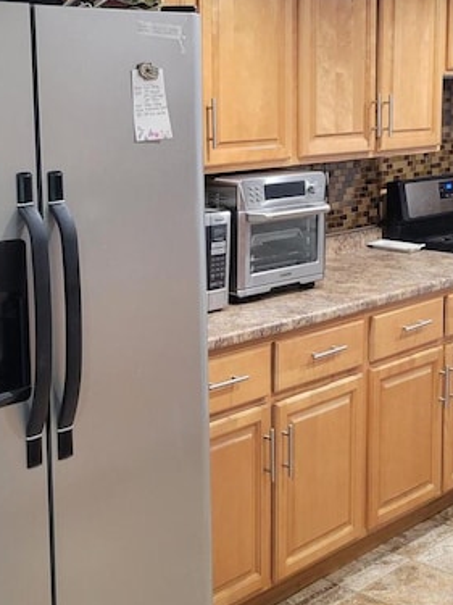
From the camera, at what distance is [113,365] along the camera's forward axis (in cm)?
225

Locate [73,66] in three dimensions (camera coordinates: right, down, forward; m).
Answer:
(-0.32, -0.49, 2.05)

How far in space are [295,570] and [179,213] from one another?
147 centimetres

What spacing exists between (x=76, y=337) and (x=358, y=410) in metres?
1.53

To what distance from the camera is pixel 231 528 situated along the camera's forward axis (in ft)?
9.93

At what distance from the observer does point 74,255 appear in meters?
2.08

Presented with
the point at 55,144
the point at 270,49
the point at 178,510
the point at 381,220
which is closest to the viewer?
the point at 55,144

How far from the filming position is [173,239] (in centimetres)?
232

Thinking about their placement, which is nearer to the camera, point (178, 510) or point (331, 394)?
point (178, 510)

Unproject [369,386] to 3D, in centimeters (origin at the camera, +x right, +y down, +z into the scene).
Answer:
(49, 28, 345)

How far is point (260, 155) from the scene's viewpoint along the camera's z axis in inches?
129

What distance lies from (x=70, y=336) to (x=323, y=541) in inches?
62.5

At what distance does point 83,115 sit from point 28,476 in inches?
29.9

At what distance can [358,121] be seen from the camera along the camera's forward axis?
144 inches

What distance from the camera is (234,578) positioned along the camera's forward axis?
10.1 feet

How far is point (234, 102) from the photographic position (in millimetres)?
3149

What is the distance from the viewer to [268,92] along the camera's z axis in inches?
128

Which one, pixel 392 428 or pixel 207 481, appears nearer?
pixel 207 481

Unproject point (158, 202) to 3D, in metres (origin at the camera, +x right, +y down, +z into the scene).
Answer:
(-0.15, -0.23, 2.27)

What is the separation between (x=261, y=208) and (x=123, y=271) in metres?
1.07

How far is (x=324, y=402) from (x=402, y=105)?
4.19 ft

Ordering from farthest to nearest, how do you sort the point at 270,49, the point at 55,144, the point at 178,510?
the point at 270,49
the point at 178,510
the point at 55,144

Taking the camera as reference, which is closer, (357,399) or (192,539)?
(192,539)
